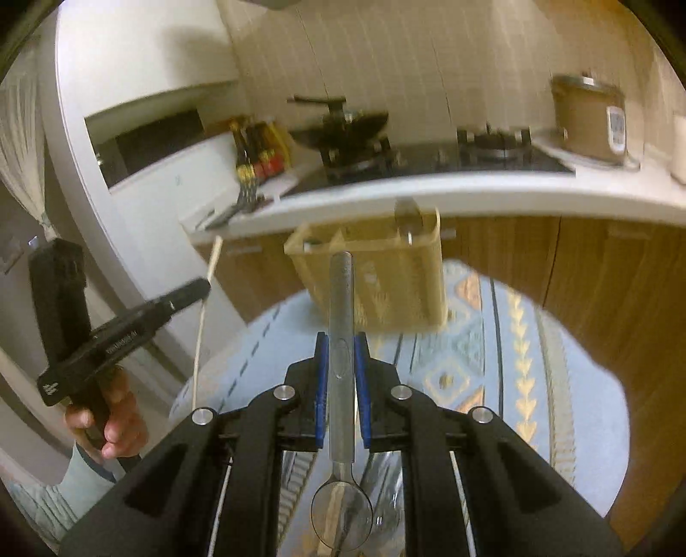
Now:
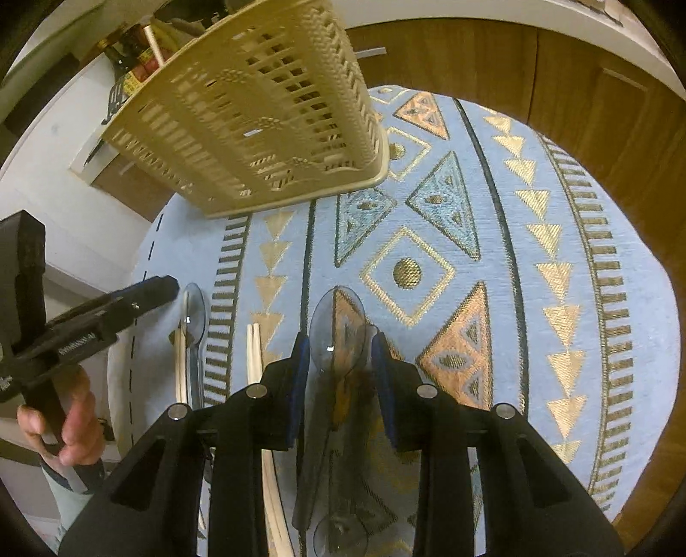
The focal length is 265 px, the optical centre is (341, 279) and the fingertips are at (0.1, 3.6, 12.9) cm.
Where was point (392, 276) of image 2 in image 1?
[438, 382]
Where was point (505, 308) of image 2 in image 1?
[493, 401]
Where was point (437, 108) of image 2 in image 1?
[479, 288]
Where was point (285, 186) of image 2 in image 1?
[389, 323]
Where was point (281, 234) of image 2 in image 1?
[377, 350]
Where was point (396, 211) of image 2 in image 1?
[445, 350]
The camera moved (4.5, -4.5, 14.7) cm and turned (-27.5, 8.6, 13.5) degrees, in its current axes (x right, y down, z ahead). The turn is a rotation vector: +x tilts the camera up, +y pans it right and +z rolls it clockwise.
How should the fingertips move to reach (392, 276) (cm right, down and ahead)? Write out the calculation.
Same point in image 1: (438, 382)
Lens distortion: too large to triangulate
Depth ≈ 15.4 cm
Right of the camera = (x − centre x) × depth ÷ focal length = (392 − 341) × 15.4 ÷ 265 = 3.0 cm
Down from the camera = (y − centre y) × depth ÷ focal length = (276 − 279) × 15.4 ÷ 265 = -0.2 cm
From the fingertips = (right, down, depth) − fingertips = (3.0, -0.2, 15.4) − (0.1, 3.6, 12.9) = (2.9, -3.8, 2.5) cm
If I closed now, would that point be between the fingertips? no
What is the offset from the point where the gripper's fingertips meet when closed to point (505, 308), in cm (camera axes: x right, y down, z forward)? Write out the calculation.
Same point in image 1: (493, 401)
Lens distortion: too large to triangulate
Depth ≈ 12.5 cm
Right of the camera ≈ 9.1 cm
Down from the camera ≈ 1.6 cm
From the fingertips = (right, down, depth) − fingertips = (9.1, 1.6, 12.5) − (0.1, 3.6, 12.9) = (9.0, -2.0, -0.4) cm
If I closed now, would that point be between the fingertips? no
